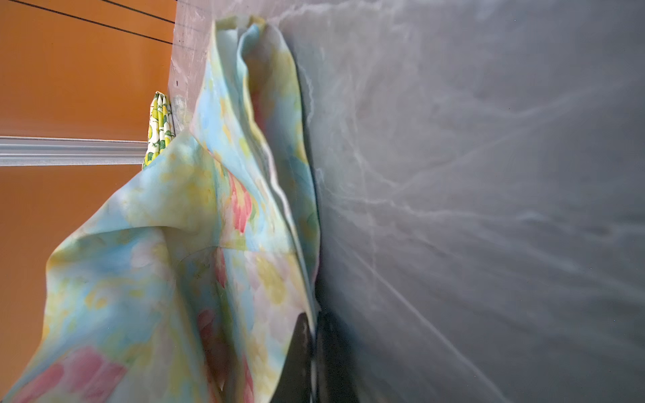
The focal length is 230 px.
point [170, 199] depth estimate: 16.6 cm
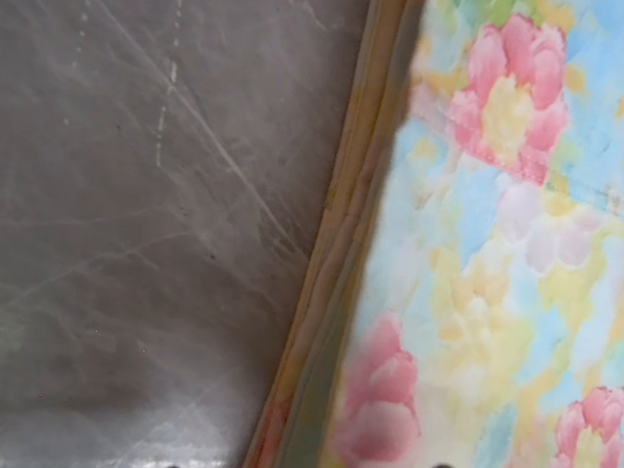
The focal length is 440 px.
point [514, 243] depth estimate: 12.7 cm
